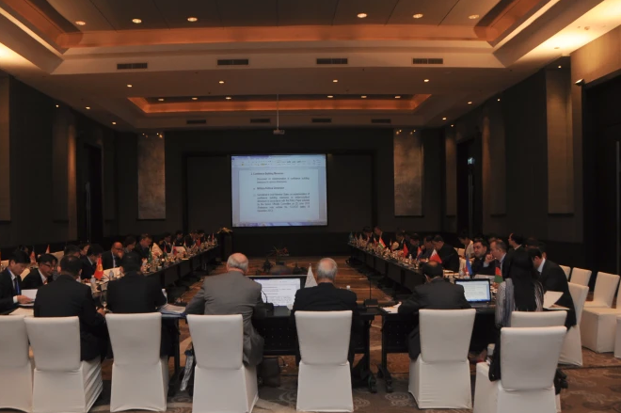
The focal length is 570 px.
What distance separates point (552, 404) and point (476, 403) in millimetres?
500

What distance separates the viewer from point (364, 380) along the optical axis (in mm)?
4608

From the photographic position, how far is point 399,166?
17.3 m

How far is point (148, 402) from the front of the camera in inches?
158

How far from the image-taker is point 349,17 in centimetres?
929

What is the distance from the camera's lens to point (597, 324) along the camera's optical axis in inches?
219

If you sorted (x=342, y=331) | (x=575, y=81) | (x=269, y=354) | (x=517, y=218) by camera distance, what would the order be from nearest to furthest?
(x=342, y=331) → (x=269, y=354) → (x=575, y=81) → (x=517, y=218)

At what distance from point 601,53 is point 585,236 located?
2.81 m

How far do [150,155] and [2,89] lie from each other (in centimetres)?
720

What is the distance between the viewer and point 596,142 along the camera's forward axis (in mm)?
9114

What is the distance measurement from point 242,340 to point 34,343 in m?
1.40

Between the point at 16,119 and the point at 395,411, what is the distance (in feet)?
29.4

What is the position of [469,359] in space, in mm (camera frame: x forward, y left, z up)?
(5347, -1474, -1420)

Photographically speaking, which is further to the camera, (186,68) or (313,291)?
(186,68)

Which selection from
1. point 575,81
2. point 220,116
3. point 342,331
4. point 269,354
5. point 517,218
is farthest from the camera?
point 220,116

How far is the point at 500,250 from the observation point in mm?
5851

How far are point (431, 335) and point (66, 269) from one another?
8.68ft

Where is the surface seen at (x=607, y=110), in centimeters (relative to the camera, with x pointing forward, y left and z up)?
(880, -446, 144)

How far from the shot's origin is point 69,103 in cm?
1248

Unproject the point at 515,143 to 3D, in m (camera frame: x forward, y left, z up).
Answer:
(11.66, -4.10, 1.26)

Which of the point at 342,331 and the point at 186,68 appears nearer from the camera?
the point at 342,331

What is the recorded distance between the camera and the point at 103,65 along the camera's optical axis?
9.65 meters

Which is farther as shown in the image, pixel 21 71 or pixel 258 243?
pixel 258 243
